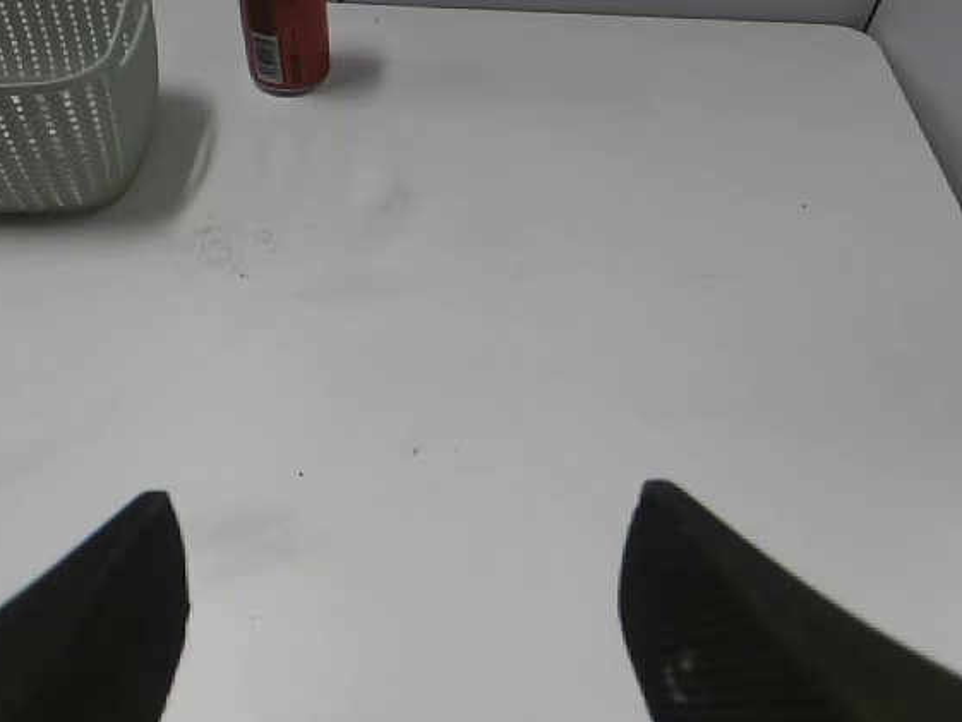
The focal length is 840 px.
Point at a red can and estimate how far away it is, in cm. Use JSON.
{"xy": [287, 43], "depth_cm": 53.1}
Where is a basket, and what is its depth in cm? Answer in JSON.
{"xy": [19, 119], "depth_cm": 41.1}
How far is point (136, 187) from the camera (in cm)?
50.5
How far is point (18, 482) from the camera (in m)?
0.370
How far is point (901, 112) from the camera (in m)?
0.564
